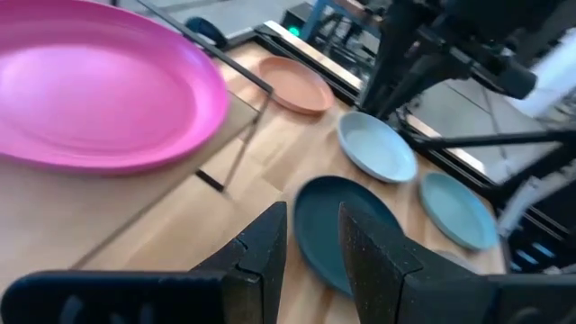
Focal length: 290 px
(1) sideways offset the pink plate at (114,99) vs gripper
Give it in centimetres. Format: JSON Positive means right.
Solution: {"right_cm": -15.4}
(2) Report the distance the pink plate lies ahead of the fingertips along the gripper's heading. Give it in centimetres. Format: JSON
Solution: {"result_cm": 14.4}
